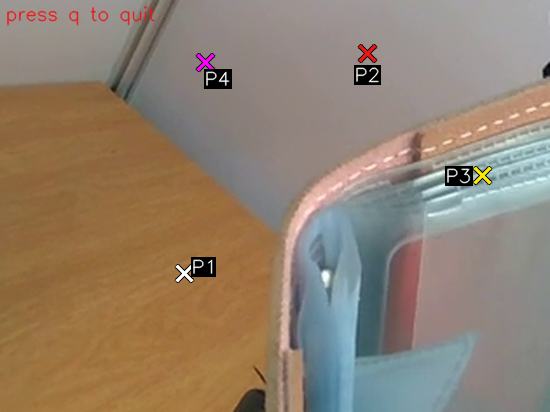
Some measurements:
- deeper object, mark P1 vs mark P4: mark P4
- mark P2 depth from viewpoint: 79 cm
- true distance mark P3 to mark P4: 84 cm
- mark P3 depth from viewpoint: 9 cm
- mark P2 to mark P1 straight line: 33 cm
